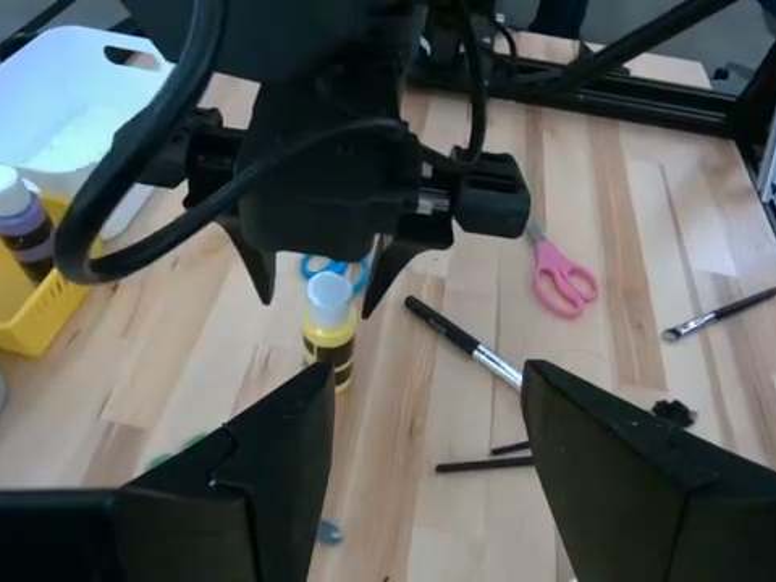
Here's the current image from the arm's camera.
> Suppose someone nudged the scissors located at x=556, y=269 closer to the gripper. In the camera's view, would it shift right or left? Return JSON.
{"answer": "left"}
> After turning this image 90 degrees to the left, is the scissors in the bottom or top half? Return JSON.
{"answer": "top"}
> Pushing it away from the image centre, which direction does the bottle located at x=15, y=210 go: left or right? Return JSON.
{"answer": "left"}
